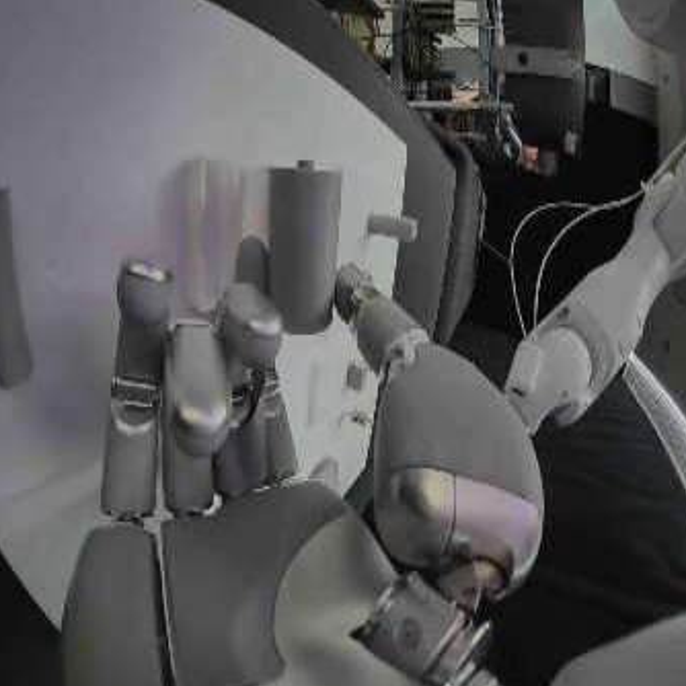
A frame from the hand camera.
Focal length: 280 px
Find the real distance, not the image one, between pixel (305, 113) and pixel (189, 196). 9.5 centimetres.
Find the real distance, not the image one, between pixel (296, 397) and pixel (335, 35). 23.4 centimetres.
Find the real distance, not the image one, between pixel (370, 200) and pixel (366, 33). 140.1 centimetres.
